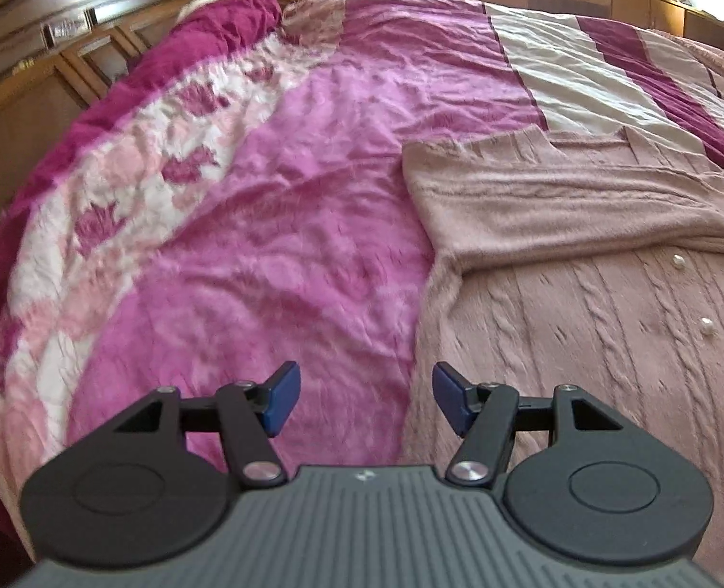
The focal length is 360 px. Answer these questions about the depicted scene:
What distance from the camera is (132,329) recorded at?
0.841 feet

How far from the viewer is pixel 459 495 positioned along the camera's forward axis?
5.3cm

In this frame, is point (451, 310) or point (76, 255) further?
point (76, 255)

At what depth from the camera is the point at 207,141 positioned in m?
0.460

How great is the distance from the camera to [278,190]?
1.175 feet

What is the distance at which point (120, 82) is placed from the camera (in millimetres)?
499

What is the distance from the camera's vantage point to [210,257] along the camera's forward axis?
1.028 ft

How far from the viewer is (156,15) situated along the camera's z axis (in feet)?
2.718

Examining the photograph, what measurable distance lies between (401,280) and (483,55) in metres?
0.613

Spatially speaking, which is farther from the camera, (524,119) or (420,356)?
(524,119)

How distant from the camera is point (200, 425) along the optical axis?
3.47 inches

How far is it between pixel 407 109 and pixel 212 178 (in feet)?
0.930

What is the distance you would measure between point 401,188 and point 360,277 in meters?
0.119

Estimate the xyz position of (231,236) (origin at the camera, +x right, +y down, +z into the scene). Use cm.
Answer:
(-12.9, -5.7, 33.2)

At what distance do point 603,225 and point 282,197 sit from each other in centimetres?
30.0

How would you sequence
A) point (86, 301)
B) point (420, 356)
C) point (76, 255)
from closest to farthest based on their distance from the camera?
point (420, 356)
point (86, 301)
point (76, 255)

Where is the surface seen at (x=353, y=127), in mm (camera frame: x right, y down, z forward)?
(-11, -217, 429)

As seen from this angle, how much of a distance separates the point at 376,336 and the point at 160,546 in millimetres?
191

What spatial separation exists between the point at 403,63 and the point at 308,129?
32.4 cm

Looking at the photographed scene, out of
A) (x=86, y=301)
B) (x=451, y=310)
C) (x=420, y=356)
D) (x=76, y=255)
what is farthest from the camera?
(x=76, y=255)

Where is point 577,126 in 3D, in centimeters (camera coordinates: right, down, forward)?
(29.3, -22.5, 37.9)

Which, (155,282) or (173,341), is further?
(155,282)

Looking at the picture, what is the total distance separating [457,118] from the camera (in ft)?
1.366
